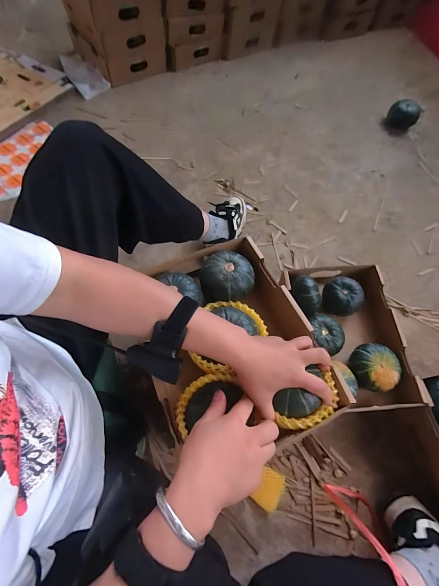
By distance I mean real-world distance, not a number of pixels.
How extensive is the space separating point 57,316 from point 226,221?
50.2 centimetres

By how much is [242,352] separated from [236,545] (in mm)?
442

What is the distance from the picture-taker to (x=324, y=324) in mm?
562

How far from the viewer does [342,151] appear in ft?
3.237

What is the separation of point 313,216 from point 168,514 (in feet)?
2.718

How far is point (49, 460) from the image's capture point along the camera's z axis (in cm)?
24.6

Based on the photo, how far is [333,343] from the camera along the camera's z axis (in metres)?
0.554

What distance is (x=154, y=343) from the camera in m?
0.318

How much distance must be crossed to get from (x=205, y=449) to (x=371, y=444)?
47.8 centimetres

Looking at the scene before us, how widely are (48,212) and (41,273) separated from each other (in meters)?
0.214

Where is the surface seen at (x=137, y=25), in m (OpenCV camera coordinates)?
(-0.284, -0.929, 0.941)

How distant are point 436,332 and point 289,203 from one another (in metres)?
0.543

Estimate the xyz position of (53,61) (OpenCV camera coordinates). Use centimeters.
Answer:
(-67.1, -93.5, 109.0)

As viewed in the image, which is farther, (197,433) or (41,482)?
(197,433)

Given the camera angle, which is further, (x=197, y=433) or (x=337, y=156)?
(x=337, y=156)

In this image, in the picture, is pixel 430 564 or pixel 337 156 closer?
pixel 430 564

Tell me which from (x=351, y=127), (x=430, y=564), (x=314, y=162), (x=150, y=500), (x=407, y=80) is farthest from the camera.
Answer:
(x=407, y=80)

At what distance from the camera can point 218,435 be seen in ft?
0.942

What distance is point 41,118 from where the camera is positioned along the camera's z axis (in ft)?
2.975

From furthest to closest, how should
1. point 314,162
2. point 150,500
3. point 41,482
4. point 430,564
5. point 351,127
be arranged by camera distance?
1. point 351,127
2. point 314,162
3. point 430,564
4. point 150,500
5. point 41,482

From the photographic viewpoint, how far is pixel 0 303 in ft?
0.744

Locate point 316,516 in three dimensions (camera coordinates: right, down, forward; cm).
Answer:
(19.3, 44.2, 53.6)

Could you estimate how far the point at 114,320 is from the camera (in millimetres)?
292
